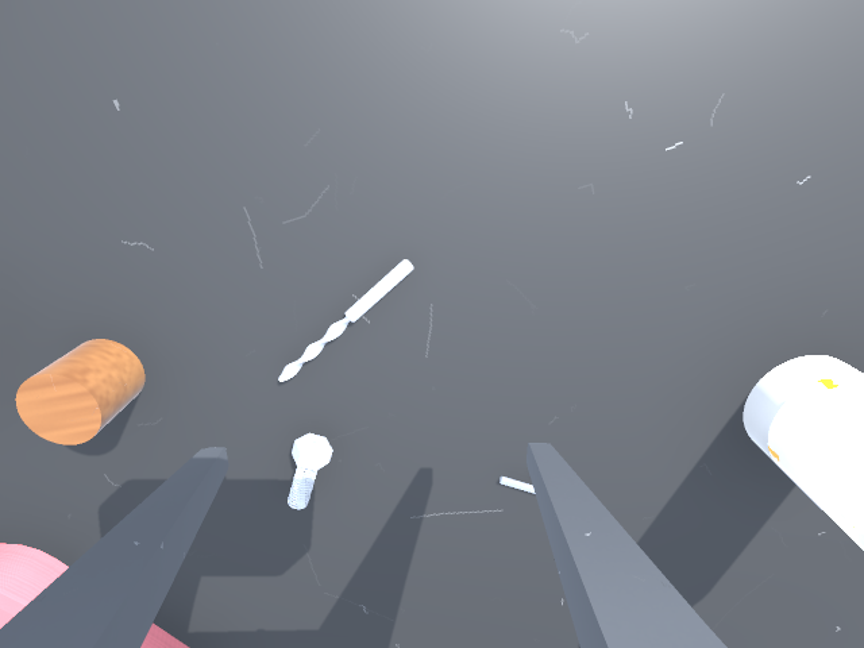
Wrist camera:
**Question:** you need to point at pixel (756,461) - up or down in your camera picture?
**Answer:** down

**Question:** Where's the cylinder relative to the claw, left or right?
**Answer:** left

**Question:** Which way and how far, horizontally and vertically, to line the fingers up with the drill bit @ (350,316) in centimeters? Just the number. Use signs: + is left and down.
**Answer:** [1.3, -1.5]

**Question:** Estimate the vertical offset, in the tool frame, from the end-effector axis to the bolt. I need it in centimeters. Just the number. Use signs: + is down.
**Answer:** 3.9

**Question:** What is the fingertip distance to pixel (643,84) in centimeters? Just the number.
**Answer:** 12.9

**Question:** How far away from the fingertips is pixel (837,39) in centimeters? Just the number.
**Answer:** 17.2

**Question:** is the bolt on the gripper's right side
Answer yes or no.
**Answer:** no

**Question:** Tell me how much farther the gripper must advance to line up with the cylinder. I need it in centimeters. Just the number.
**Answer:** 3.6

